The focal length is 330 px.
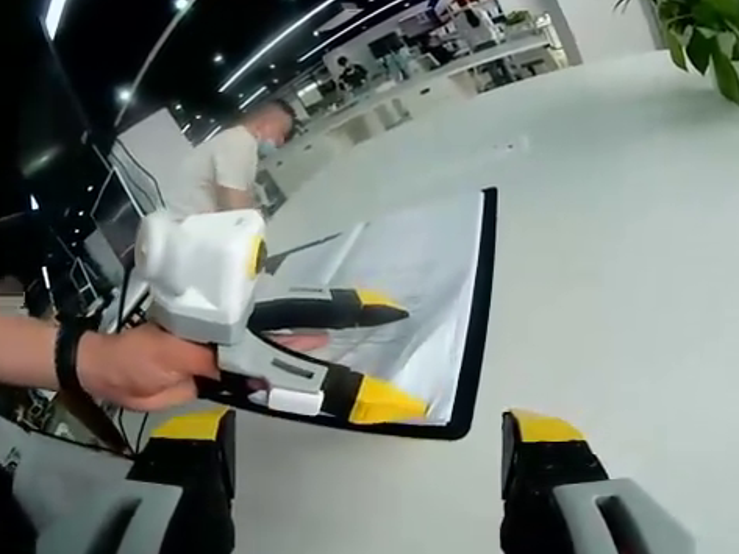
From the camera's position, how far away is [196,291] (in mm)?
160

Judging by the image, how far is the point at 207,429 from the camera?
74 millimetres

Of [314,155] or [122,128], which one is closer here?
[314,155]

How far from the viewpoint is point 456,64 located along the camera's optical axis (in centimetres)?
225.3

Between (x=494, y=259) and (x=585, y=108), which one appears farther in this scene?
(x=585, y=108)

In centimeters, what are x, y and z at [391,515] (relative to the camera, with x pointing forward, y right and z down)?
(15.8, 1.4, 14.1)

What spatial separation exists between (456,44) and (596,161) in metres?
4.741

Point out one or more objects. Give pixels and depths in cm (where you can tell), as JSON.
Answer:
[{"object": "person", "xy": [225, 166]}, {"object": "folder", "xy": [474, 345], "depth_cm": 22.8}]

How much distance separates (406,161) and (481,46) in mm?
4154

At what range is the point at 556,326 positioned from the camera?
20.1 cm

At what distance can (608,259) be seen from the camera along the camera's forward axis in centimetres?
21.2

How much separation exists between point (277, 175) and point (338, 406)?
10.063 ft

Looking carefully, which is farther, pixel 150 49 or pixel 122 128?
pixel 122 128

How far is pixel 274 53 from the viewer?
4323 millimetres

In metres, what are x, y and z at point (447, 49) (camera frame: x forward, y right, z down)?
(3.845, 1.151, -3.282)

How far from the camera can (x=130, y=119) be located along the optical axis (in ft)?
11.531

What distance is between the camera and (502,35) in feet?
10.988

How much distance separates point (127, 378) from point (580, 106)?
2.409 feet
